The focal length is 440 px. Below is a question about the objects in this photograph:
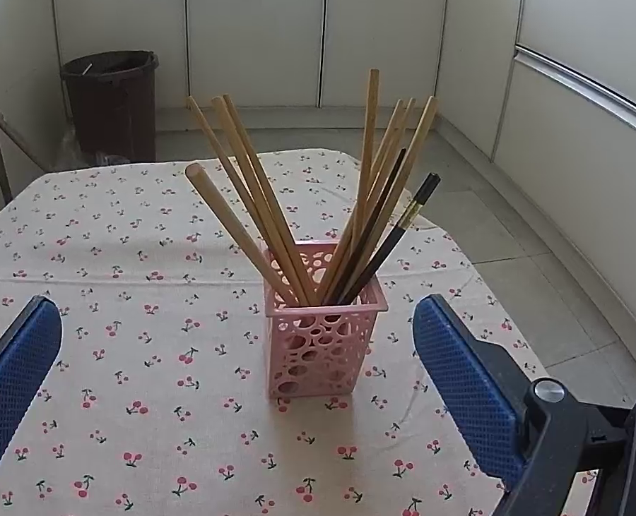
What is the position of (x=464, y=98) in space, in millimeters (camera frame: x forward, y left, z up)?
(1199, -457, 455)

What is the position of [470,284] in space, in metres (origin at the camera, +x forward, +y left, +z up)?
(0.456, -0.166, -0.033)

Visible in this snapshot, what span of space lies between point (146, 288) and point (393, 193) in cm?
25.5

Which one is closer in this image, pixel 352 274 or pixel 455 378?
pixel 455 378

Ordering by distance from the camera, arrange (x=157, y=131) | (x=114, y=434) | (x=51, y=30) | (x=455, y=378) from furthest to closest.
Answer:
(x=157, y=131), (x=51, y=30), (x=114, y=434), (x=455, y=378)

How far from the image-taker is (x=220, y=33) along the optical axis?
1096 millimetres

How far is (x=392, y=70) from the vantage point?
1.285 m

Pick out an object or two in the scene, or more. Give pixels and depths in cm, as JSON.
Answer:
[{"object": "pink holder", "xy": [320, 342], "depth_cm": 29.1}]

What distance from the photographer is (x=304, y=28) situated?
113.9cm

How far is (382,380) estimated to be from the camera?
353 millimetres

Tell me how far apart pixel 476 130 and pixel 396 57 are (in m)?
0.349

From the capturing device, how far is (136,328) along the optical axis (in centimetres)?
36.3

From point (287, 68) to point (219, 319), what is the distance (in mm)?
1033

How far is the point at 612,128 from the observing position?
0.678 meters

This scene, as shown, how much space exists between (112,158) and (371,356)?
0.854 metres

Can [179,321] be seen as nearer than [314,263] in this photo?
No

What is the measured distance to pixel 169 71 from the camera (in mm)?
1134

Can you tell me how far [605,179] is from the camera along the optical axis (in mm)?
721
